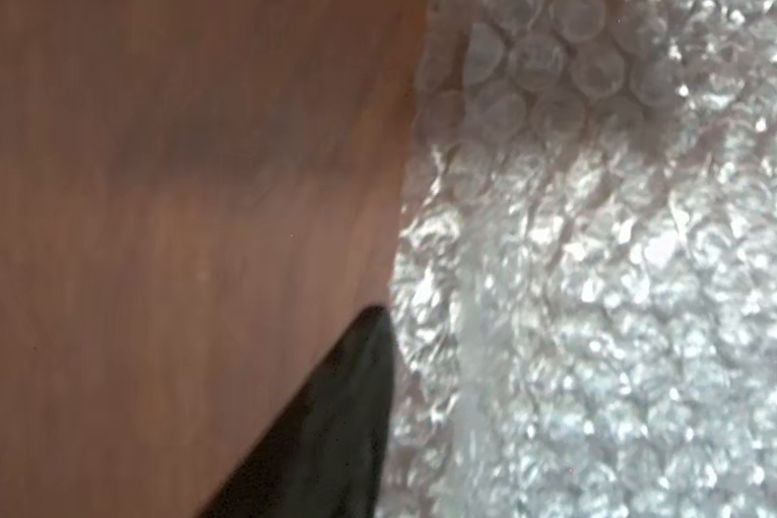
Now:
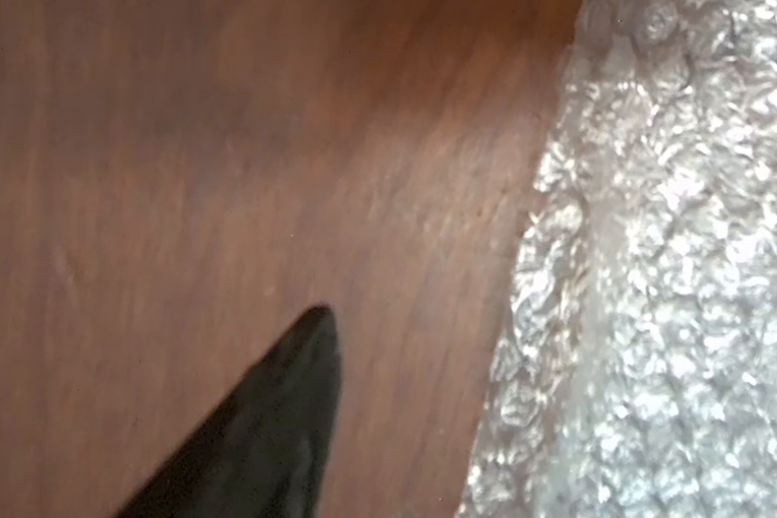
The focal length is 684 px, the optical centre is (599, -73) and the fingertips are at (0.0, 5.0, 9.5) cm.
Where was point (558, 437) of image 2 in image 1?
[456, 460]
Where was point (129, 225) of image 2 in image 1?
[52, 207]
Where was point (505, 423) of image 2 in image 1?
[401, 443]
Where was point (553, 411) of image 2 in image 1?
[450, 432]
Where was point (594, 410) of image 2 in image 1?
[501, 431]
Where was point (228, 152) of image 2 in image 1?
[148, 130]
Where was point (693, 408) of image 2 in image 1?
[611, 427]
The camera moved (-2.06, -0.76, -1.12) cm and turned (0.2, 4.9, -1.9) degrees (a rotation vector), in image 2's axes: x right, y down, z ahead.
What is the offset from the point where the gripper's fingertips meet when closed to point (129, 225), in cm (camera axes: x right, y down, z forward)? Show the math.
In image 1: (52, 207)
Lens distortion: small
With the camera's turn undone = (52, 207) rotated by (-0.2, -4.9, 1.9) degrees = (-62, 211)
Disparity in x = -62 - 129 = -191 px
Pixels from centre = -62 - 599 = -661 px
Depth = (focal length · move right - pixels from centre · move ahead) / disparity = (684 · (-2.06) - (-661) · (-1.12)) / (-191) = (-1409.04 - 740.32) / (-191) = -2149.36 / (-191) = 11.3 cm
Right of the camera ≈ -7.8 cm
Down from the camera ≈ 4.6 cm
Offset = (right, down, depth) - fingertips = (-7.8, 4.6, 11.3) - (0.0, 5.0, 9.5) = (-7.8, -0.4, 1.8) cm
Between the fingers? no
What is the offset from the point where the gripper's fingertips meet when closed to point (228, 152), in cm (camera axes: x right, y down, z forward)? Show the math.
In image 1: (148, 130)
Lens distortion: small
With the camera's turn undone = (148, 130) rotated by (-0.2, -4.9, 1.9) degrees = (51, 129)
Disparity in x = 51 - 228 = -177 px
Pixels from centre = 51 - 599 = -548 px
Depth = (focal length · move right - pixels from centre · move ahead) / disparity = (684 · (-2.06) - (-548) · (-1.12)) / (-177) = (-1409.04 - 613.76) / (-177) = -2022.8 / (-177) = 11.4 cm
Right of the camera ≈ -6.2 cm
Down from the camera ≈ 3.5 cm
Offset = (right, down, depth) - fingertips = (-6.2, 3.5, 11.4) - (0.0, 5.0, 9.5) = (-6.2, -1.5, 1.9) cm
Between the fingers? no
